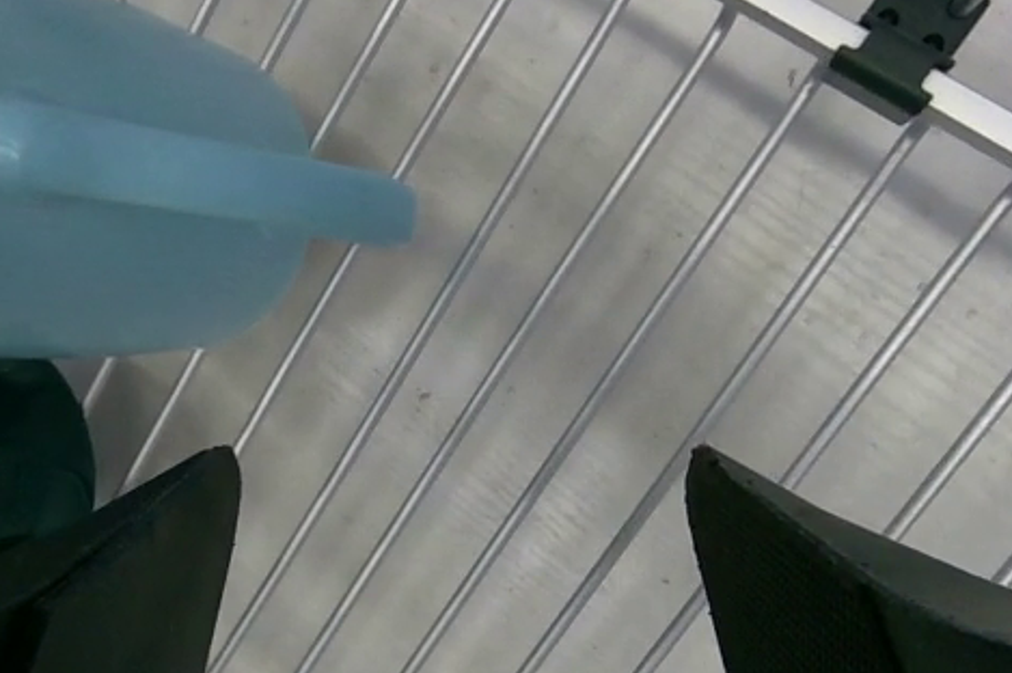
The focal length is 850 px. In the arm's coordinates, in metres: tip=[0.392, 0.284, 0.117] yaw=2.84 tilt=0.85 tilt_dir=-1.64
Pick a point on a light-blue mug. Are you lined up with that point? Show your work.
Light-blue mug: at (11, 167)
Where the gripper would land, going straight down: (549, 389)
Error right in the picture: about -0.062 m
Error up in the picture: about 0.047 m
Picture right, in the arm's axes = (cos(yaw), sin(yaw)) = (cos(2.84), sin(2.84)) = (-0.955, 0.297)
Picture up, in the arm's axes = (-sin(yaw), cos(yaw)) = (-0.297, -0.955)
Move = error right * picture right + error up * picture up = -0.062 * (-0.955, 0.297) + 0.047 * (-0.297, -0.955) = (0.045, -0.063) m
Target = tip + move = (0.392, 0.284) + (0.045, -0.063) = (0.437, 0.221) m
Distance to move = sqrt(0.045^2 + (-0.063)^2) = 0.077 m
Lined up (within 0.02 m)? 0.077 >= 0.02, so no
